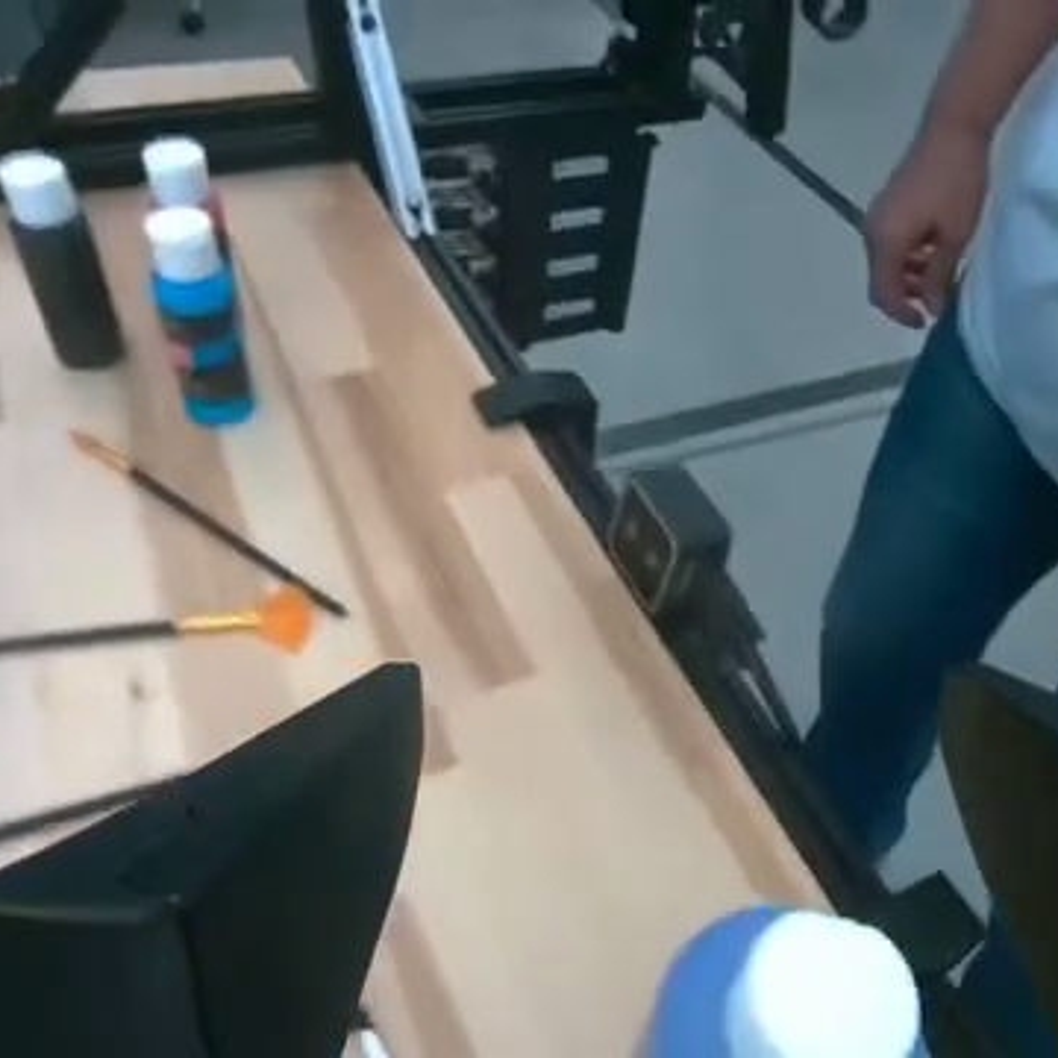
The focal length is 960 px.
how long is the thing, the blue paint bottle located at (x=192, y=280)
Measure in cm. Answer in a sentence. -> In the real world, the longest dimension of the blue paint bottle located at (x=192, y=280) is about 10.3 centimeters.
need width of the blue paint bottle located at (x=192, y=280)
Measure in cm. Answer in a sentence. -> To fit around the blue paint bottle located at (x=192, y=280), the fingers should spread 3.1 centimeters.
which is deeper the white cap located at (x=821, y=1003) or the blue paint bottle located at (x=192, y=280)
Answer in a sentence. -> Comparing the blue paint bottle located at (x=192, y=280) and the white cap located at (x=821, y=1003), the more distant object is the blue paint bottle.
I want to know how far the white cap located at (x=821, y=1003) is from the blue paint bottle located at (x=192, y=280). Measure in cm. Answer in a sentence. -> The direct distance between the white cap located at (x=821, y=1003) and the blue paint bottle located at (x=192, y=280) works out to 38.5 centimeters.
